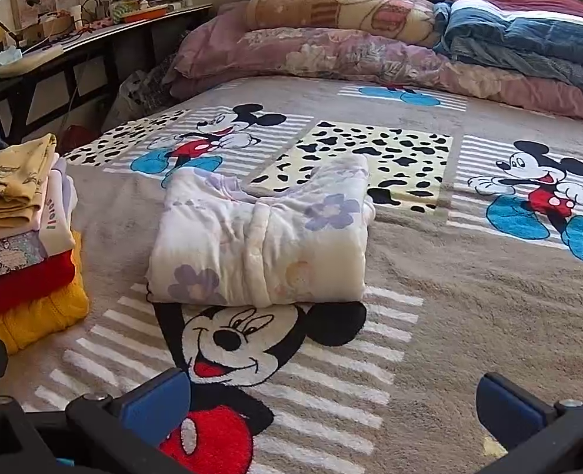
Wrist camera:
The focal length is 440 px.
Q: Tell me the depth offset from the spot at (551, 417) to the spot at (303, 300). I need it in cm. Tell me briefly.
A: That's about 32.0 cm.
Q: Camera-to-spot at (574, 83) range, in cm? Tell me briefly.
A: 88.4 cm from the camera.
Q: Estimate the distance that separates the spot at (574, 83) and the spot at (551, 417). I need it in cm. Tell me briefly.
A: roughly 111.6 cm
